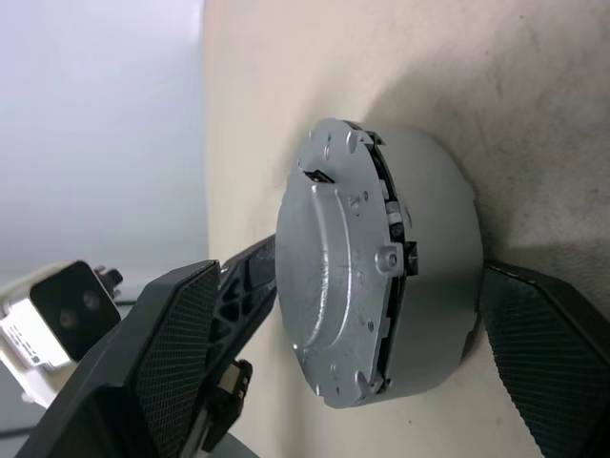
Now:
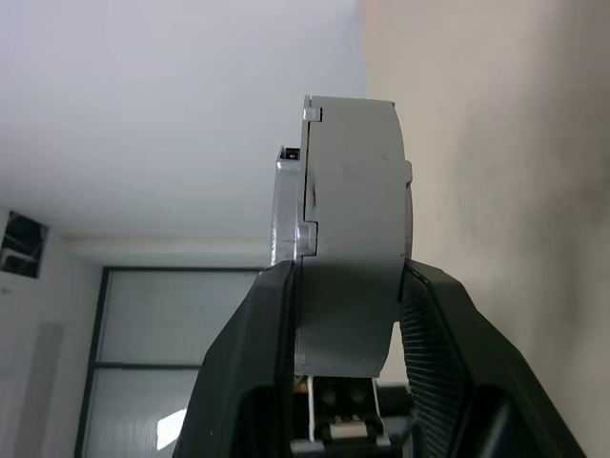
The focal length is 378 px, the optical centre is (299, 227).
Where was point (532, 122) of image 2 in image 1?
hidden
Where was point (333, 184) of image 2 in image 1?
moved
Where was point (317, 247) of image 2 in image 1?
moved
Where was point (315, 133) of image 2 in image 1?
moved
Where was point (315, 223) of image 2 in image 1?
moved
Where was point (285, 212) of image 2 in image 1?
moved
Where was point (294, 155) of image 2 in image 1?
on the gripper
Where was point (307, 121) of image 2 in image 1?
moved
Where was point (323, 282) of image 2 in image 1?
moved
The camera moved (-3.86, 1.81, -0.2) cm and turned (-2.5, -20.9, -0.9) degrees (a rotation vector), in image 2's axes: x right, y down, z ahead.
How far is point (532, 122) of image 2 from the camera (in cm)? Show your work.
Same point in image 1: hidden, so can't triangulate
Depth by eye ≈ 20.3 cm
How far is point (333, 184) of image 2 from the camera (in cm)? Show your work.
Same point in image 1: it moved, so can't triangulate
Depth by eye ≈ 9.4 cm
